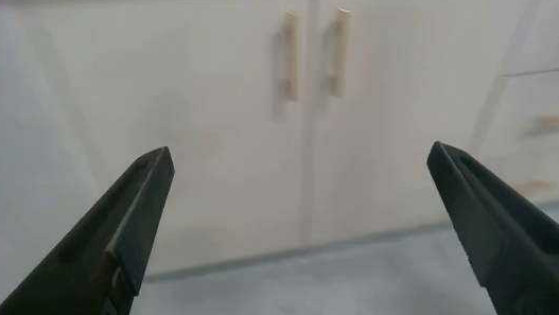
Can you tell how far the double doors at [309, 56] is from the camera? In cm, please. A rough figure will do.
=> 57cm.
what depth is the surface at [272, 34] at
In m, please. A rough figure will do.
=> 0.53m.
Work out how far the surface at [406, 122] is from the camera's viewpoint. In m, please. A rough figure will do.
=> 0.72m.
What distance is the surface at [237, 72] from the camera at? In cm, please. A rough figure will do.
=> 56cm.
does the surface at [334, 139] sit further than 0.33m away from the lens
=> Yes.
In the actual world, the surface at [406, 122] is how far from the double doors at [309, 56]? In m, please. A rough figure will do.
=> 0.28m.
